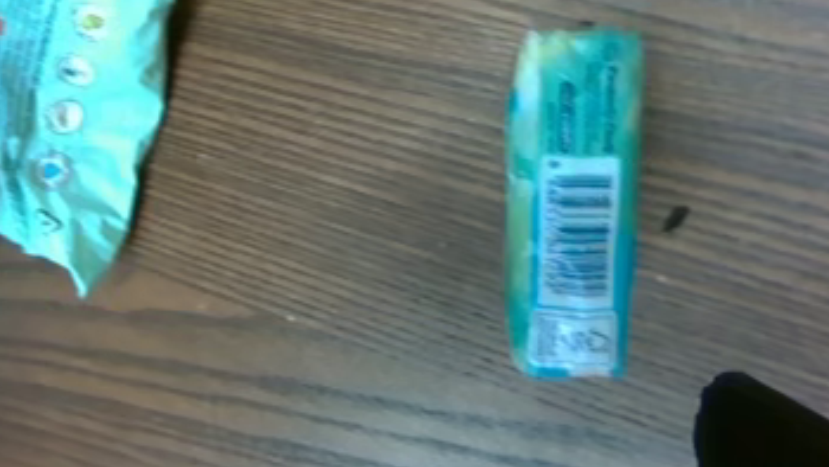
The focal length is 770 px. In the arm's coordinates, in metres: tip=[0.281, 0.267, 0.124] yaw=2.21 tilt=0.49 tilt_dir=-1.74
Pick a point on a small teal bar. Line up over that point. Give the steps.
Small teal bar: pixel (574, 200)
Where the gripper would land: (507, 215)
Offset right in the picture ≈ 0.022 m
Offset up in the picture ≈ 0.015 m
Picture right, in the arm's axes = (cos(yaw), sin(yaw)) = (cos(2.21), sin(2.21)) = (-0.597, 0.803)
Picture up, in the arm's axes = (-sin(yaw), cos(yaw)) = (-0.803, -0.597)
Move = offset right × picture right + offset up × picture up = 0.022 × (-0.597, 0.803) + 0.015 × (-0.803, -0.597) = (-0.025, 0.009) m
Target = tip + move = (0.281, 0.267) + (-0.025, 0.009) = (0.256, 0.276) m
Distance to move = √((-0.025)² + 0.009²) = 0.027 m
Lined up already (within 0.02 m)? 0.027 ≥ 0.02, so no
